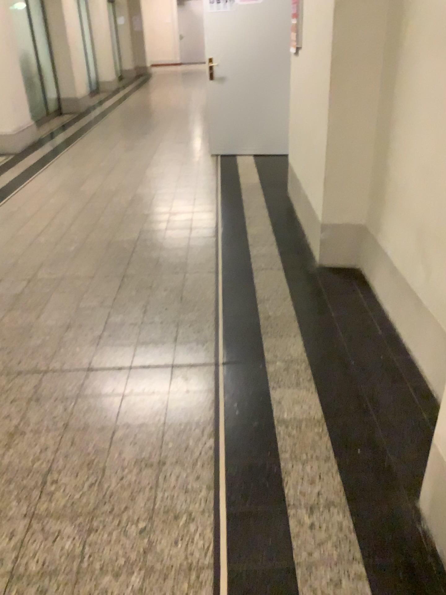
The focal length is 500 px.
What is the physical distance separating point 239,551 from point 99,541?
17.2 inches

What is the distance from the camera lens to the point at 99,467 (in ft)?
6.01

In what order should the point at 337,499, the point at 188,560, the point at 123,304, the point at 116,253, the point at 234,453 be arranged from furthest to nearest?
the point at 116,253 → the point at 123,304 → the point at 234,453 → the point at 337,499 → the point at 188,560

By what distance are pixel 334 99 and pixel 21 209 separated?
127 inches

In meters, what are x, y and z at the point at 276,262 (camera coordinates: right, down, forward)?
(0.36, -0.19, 3.30)

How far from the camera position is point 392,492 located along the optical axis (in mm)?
1676

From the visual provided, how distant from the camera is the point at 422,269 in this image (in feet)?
7.04

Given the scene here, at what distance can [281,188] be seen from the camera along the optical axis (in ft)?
15.8

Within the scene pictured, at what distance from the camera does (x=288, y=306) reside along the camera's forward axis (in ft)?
9.18

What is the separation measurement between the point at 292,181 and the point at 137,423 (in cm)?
264

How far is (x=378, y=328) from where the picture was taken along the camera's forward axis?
8.44ft

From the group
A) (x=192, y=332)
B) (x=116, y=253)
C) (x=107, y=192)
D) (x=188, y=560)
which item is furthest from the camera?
(x=107, y=192)

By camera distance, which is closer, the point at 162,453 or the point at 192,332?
the point at 162,453

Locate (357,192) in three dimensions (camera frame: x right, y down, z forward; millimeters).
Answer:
(809, -585, 2963)

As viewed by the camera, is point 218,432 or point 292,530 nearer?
point 292,530

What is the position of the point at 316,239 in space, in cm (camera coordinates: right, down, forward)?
(62, -34, 329)

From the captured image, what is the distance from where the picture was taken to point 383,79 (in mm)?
2670

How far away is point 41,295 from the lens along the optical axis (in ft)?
10.1

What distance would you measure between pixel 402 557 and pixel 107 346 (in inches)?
64.2

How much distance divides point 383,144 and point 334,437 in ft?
5.51

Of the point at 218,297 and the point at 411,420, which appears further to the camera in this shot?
the point at 218,297

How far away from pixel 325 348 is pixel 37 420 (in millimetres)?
1348

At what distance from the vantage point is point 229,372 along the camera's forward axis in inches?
90.4
